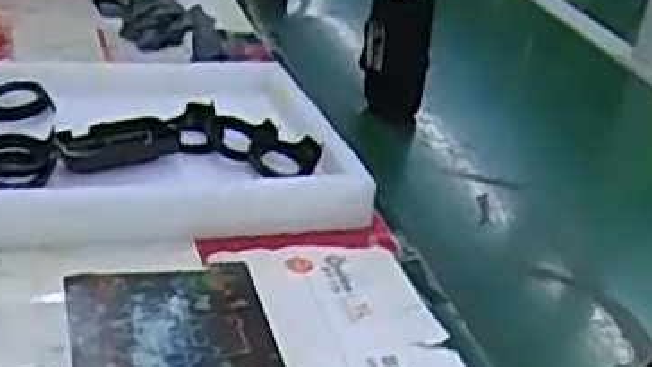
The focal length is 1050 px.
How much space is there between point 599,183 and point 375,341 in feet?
2.672

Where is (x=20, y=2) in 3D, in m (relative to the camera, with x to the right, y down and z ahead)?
(-0.388, -0.230, 1.312)

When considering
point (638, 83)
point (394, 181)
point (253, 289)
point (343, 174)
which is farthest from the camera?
point (638, 83)

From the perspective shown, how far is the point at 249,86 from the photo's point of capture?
3.602 ft

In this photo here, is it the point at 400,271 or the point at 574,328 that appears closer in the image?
the point at 400,271

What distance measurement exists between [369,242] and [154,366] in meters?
0.254

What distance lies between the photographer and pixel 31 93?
991 millimetres

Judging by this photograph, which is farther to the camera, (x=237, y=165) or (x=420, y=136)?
(x=420, y=136)

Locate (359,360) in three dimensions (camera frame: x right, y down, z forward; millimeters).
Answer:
(23, 126, 753)

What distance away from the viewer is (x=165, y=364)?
28.38 inches

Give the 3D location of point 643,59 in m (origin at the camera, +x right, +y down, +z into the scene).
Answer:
(0.432, -0.168, 1.444)

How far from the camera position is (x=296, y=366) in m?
0.732

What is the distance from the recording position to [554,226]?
1.483 meters

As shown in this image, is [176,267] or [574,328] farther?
[574,328]

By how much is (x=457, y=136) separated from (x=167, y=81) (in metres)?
0.342

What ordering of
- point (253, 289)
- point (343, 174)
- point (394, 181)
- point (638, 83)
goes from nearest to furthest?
point (253, 289) → point (343, 174) → point (394, 181) → point (638, 83)

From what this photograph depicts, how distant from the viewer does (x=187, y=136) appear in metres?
0.966

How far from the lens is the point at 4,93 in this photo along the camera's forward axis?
3.281 ft

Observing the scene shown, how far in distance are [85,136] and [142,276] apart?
181mm

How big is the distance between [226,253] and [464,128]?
44.9 cm

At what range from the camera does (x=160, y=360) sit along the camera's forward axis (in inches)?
28.42

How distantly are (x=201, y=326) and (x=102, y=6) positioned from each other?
679 mm

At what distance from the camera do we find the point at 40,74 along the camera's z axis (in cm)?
104.2
